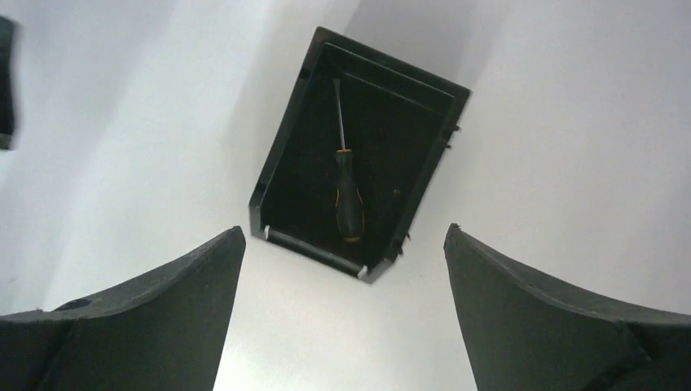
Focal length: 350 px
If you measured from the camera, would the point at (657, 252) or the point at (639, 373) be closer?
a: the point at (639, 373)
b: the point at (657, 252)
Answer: a
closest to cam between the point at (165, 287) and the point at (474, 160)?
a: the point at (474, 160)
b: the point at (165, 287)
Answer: b
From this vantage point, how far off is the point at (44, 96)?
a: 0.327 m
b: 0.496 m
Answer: a
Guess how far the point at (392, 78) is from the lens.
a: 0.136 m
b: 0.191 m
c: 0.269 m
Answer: c
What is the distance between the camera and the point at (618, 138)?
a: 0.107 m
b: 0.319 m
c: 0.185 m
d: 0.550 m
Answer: b
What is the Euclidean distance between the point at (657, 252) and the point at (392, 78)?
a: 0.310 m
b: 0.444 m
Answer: a
